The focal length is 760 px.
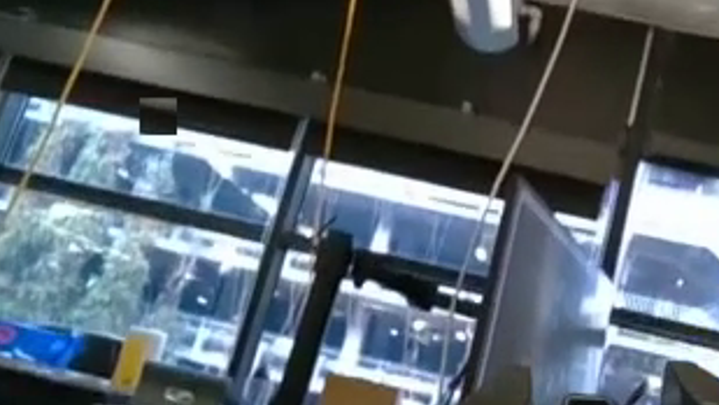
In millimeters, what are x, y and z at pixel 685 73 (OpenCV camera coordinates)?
(1512, -612, 3346)

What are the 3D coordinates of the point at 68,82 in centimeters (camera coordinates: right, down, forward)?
(-134.6, -55.7, 400.1)

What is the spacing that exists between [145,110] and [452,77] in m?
1.460

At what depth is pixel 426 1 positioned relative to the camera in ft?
12.211

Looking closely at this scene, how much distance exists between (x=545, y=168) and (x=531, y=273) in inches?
92.30

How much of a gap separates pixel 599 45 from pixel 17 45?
274.3cm

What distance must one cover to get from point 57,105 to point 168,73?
0.583m

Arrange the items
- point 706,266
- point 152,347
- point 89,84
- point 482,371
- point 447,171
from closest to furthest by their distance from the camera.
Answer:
1. point 482,371
2. point 152,347
3. point 706,266
4. point 447,171
5. point 89,84

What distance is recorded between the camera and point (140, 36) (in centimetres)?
397.1

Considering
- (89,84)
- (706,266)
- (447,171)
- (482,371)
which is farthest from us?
(89,84)

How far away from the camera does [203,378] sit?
2065 mm

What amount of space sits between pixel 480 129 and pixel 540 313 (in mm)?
2368

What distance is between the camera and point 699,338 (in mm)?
3125

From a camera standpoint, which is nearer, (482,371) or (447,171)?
(482,371)

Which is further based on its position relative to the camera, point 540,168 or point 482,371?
point 540,168

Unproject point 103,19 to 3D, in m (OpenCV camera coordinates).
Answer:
(-1.189, -0.864, 4.021)

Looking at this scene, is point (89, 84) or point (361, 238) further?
point (89, 84)

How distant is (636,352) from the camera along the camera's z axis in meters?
3.179

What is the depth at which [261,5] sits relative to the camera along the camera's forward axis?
12.681 feet

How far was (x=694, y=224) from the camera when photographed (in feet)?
10.637

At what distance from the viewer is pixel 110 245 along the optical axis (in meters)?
3.814

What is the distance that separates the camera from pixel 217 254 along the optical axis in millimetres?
3689

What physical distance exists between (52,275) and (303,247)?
117.5 centimetres
